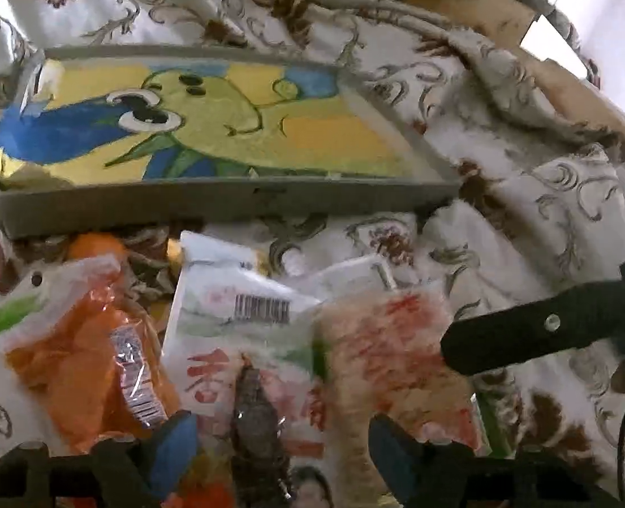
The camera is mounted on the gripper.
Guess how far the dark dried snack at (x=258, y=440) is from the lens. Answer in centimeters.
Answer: Around 15.4 centimeters
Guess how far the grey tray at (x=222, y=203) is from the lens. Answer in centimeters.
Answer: Around 25.5 centimeters
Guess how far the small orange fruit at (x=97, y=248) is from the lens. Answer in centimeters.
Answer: Around 20.0 centimeters
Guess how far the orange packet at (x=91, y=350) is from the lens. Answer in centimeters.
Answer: Around 14.2 centimeters
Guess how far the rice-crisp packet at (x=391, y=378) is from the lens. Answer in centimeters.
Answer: Around 18.2 centimeters
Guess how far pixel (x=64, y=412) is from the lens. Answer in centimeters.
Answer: Around 12.4 centimeters
